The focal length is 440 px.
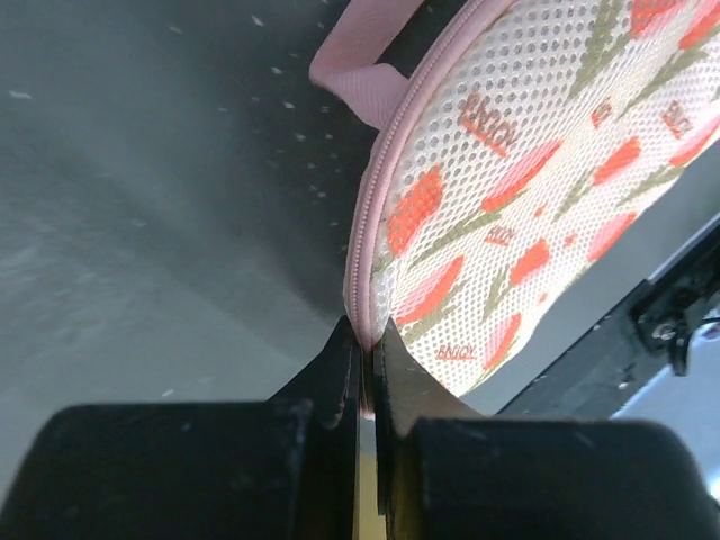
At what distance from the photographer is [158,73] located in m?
0.134

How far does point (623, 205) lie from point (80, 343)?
222 mm

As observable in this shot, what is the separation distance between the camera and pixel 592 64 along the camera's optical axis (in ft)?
0.361

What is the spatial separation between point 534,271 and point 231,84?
0.436 feet

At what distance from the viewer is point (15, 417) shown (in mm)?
166

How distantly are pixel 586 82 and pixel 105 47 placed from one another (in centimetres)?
13.5

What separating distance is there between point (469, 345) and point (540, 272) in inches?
1.67

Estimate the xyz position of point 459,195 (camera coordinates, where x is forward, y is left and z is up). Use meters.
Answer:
(0.112, -0.024, 0.019)

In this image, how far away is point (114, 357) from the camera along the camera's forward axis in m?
0.171

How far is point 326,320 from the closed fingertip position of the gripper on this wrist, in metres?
0.060

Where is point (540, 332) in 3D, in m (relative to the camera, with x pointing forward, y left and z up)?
(0.280, -0.112, -0.040)

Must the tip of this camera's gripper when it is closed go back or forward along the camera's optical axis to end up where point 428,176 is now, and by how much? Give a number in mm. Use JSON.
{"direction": "back", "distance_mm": 49}

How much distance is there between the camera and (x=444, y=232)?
119 mm

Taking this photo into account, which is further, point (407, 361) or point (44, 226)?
point (44, 226)

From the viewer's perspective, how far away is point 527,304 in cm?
18.6

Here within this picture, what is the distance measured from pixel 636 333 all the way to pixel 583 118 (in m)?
0.262

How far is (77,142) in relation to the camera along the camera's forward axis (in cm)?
13.4

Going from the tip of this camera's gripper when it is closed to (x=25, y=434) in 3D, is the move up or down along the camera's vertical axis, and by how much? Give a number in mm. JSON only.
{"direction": "down", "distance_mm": 45}

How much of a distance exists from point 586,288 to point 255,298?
0.210 metres

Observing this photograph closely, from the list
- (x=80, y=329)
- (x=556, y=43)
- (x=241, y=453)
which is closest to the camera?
(x=241, y=453)

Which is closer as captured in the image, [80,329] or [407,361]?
[407,361]

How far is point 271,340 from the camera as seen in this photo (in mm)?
198

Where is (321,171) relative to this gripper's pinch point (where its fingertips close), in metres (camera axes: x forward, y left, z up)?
(0.021, 0.018, 0.058)

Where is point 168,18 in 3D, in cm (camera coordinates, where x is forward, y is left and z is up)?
(12.9, 5.9, 7.5)

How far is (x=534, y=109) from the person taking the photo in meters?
0.108

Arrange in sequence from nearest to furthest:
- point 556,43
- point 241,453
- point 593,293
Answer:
1. point 241,453
2. point 556,43
3. point 593,293

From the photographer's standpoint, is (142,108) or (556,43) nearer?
(556,43)
